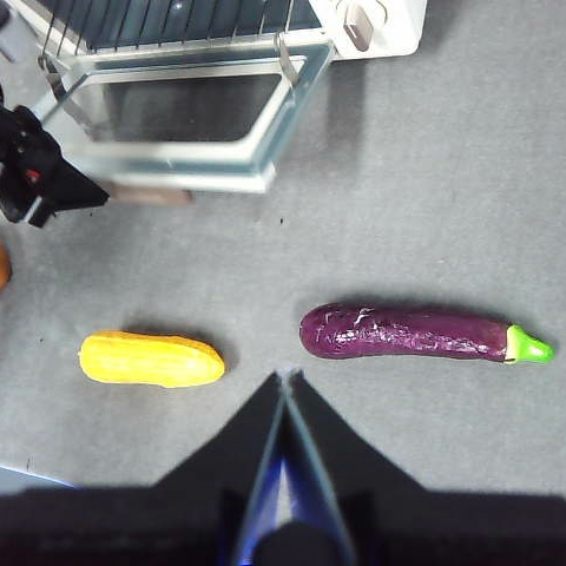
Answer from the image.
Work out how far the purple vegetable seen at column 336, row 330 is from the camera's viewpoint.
37.8 cm

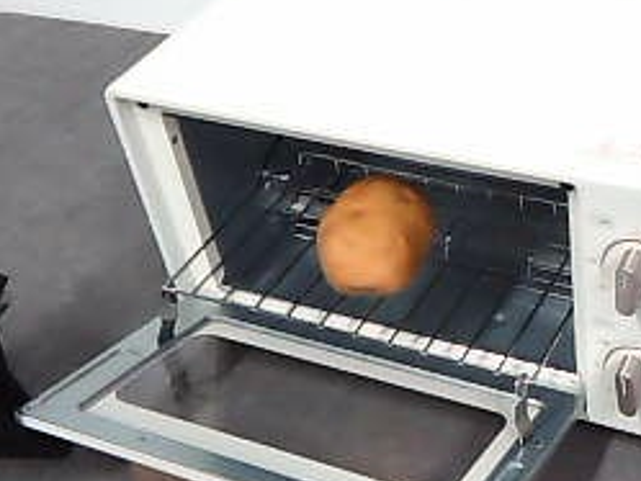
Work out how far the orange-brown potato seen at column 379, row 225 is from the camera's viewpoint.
67.3 cm

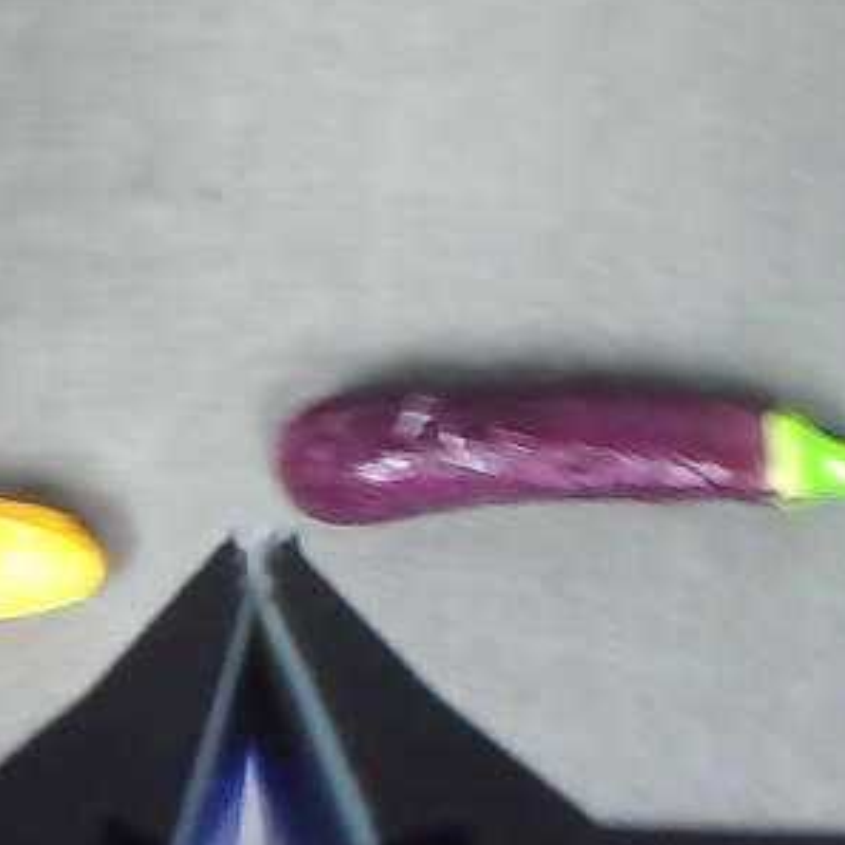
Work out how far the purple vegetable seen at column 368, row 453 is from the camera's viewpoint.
37.5 cm

